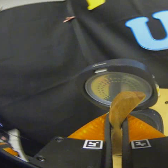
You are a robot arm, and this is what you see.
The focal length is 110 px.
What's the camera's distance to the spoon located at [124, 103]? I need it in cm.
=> 11.1 cm.
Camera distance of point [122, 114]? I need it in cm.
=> 11.2 cm.
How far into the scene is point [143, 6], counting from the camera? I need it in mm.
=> 379 mm.
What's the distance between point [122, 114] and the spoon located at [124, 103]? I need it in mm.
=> 15 mm.
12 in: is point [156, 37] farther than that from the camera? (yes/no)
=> Yes.
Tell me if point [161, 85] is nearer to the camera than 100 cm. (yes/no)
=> Yes.
